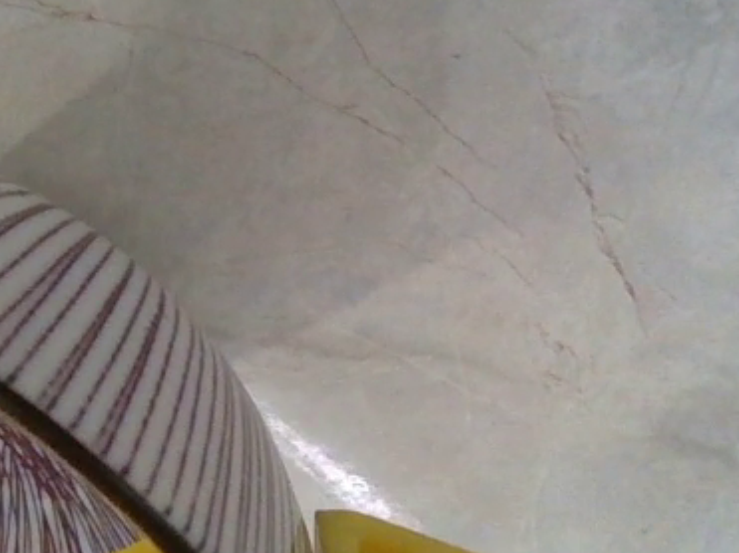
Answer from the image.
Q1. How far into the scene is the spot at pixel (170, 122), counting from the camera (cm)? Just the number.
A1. 10.8

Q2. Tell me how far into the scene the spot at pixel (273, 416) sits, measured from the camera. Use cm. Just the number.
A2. 13.6

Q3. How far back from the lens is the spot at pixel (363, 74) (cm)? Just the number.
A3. 10.7

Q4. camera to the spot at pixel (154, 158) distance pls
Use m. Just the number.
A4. 0.110

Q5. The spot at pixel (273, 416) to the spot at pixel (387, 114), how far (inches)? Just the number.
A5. 2.2

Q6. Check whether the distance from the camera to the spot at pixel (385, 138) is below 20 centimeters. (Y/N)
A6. Y.

